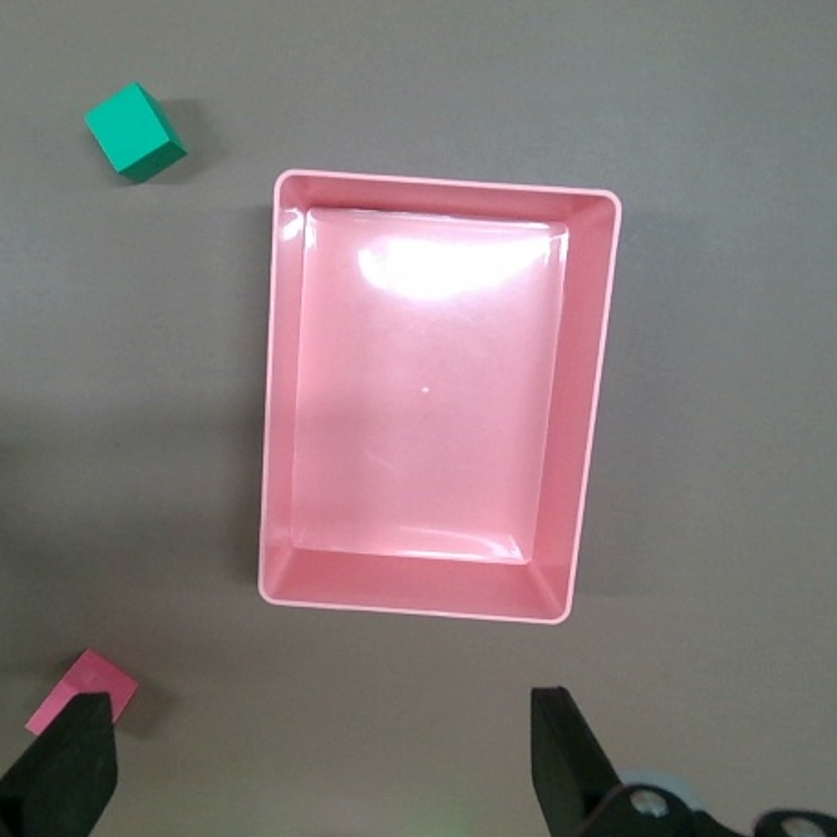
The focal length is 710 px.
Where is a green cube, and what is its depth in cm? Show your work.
Location: (132, 128)
Opposite edges: (104, 153), (164, 115)
Size in the image = sqrt((164 - 104)^2 + (153 - 115)^2) = 71 px
Actual size: about 5.5 cm
Distance = focal length * actual size / size in the image = 710 * 5.5 / 71 = 55.0 cm
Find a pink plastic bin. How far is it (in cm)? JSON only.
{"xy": [441, 306], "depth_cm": 59.8}
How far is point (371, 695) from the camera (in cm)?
67.2
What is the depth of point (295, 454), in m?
0.627
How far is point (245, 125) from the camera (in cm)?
57.6
